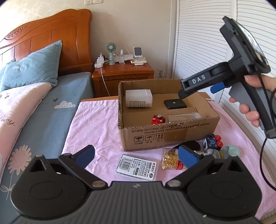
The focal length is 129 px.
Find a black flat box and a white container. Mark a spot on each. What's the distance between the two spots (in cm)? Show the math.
Black flat box: at (175, 104), depth ~ 40.9 cm
White container: at (139, 98), depth ~ 38.9 cm
Difference in the image plane ~ 12.1 cm
Depth difference = 40.9 - 38.9 = 2.0 cm
Straight-line distance = sqrt(difference in the image plane**2 + depth difference**2) = sqrt(12.1**2 + 2.0**2) = 12.3 cm
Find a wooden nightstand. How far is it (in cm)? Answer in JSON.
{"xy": [123, 72], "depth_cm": 90.6}
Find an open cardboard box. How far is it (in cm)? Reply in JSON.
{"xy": [172, 136], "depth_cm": 28.2}
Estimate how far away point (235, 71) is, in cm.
12.6
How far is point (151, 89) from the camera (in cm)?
47.1
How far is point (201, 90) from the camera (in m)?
0.882
